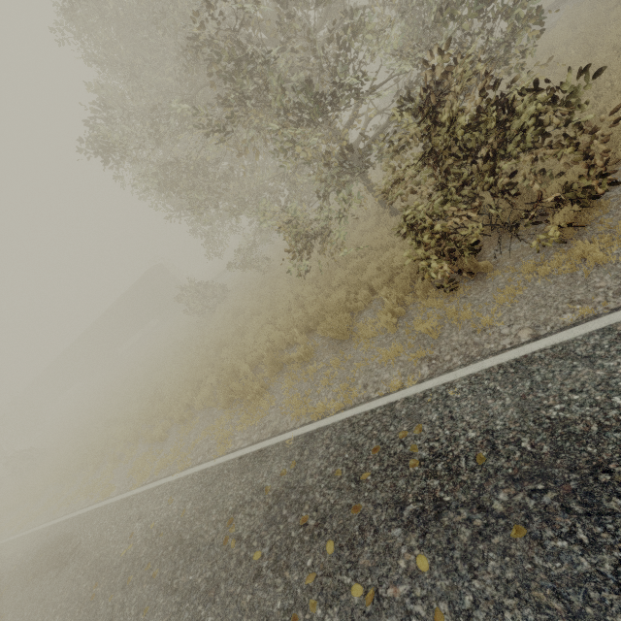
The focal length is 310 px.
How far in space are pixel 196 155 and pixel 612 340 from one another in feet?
35.2

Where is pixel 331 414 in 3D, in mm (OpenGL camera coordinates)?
(383, -1917, -5707)

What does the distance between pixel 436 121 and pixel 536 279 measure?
2.96 meters

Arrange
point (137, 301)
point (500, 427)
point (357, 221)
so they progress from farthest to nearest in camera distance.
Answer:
point (137, 301), point (357, 221), point (500, 427)

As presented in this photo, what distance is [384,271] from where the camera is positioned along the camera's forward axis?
862 centimetres

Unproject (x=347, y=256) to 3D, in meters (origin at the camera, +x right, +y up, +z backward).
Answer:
(1.25, 1.81, -10.43)

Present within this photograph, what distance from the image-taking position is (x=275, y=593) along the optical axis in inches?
148

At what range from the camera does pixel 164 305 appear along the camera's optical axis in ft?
105

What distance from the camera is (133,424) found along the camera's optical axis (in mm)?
14219

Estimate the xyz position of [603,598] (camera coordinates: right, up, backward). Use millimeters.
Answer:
(2052, -2018, -2178)

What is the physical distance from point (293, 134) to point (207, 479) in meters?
7.82

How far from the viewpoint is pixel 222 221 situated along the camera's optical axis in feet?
56.5

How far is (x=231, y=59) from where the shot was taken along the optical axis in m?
5.83

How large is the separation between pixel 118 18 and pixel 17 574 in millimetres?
17379

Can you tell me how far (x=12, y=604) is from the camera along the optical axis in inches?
327

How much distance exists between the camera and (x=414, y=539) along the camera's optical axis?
10.6 ft

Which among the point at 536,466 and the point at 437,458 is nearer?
the point at 536,466

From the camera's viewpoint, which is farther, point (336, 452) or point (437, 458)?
point (336, 452)

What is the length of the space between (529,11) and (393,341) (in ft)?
25.7

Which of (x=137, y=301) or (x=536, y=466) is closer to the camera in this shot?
(x=536, y=466)

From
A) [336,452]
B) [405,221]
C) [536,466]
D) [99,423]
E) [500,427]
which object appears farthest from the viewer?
[99,423]

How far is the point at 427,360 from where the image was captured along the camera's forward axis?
521 cm
